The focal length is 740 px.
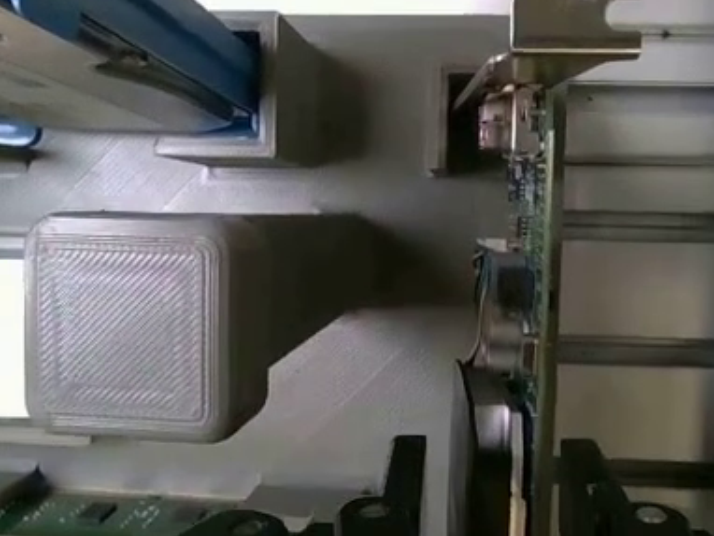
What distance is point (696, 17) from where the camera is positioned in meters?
0.22

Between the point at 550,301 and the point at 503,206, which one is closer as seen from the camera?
the point at 550,301

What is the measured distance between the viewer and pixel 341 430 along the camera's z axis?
0.774 ft

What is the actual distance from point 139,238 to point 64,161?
17.0 centimetres

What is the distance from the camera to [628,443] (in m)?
0.23

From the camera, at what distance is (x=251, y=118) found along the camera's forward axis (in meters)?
0.20

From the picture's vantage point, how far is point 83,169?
0.24m

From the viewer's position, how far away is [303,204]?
0.768 ft

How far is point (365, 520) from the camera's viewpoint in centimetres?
10.9

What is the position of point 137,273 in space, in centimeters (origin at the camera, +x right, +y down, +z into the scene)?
(-2.6, 0.1, 9.2)

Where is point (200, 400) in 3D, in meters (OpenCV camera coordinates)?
(-0.019, 0.016, 0.093)

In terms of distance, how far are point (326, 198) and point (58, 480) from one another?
0.13 m

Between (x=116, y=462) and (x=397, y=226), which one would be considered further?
(x=116, y=462)

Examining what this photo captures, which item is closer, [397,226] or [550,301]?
[550,301]

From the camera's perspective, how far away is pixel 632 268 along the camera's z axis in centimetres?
22.5

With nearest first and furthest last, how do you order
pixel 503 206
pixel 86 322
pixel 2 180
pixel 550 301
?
pixel 86 322 → pixel 550 301 → pixel 503 206 → pixel 2 180

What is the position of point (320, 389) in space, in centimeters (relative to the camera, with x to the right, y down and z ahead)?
(-1.1, 3.8, 23.6)

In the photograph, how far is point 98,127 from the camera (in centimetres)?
23.0

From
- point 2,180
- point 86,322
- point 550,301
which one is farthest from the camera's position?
point 2,180

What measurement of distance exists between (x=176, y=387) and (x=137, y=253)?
0.02m

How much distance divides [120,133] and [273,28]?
3.00 inches

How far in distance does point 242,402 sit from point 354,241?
0.420 feet
